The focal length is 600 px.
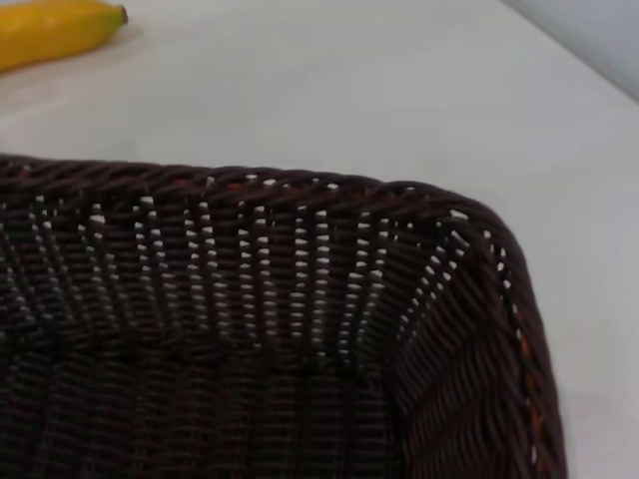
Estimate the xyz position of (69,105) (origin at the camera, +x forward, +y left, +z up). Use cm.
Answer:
(41.3, 17.4, 9.2)

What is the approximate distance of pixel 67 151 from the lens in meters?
0.39

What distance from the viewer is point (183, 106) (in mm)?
414

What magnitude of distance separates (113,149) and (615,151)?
12.59 inches

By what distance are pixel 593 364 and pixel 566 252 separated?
0.07 metres

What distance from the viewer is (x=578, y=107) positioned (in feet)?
1.33

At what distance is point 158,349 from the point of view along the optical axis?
0.945ft

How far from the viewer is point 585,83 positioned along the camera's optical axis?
1.379 ft

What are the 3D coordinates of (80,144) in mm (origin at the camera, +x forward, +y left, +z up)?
(392, 158, 62)

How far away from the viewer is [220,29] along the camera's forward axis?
17.95 inches

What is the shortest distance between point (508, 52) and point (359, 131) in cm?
12.7

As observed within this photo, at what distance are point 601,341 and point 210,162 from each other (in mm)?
248

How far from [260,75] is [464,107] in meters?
0.14

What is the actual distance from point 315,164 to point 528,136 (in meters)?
0.14

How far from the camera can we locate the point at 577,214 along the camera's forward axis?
14.01 inches

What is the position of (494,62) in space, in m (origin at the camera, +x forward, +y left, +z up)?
(0.425, -0.118, 0.125)

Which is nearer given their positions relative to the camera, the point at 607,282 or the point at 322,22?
the point at 607,282

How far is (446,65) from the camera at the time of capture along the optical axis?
0.42m

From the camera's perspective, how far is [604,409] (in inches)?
11.42
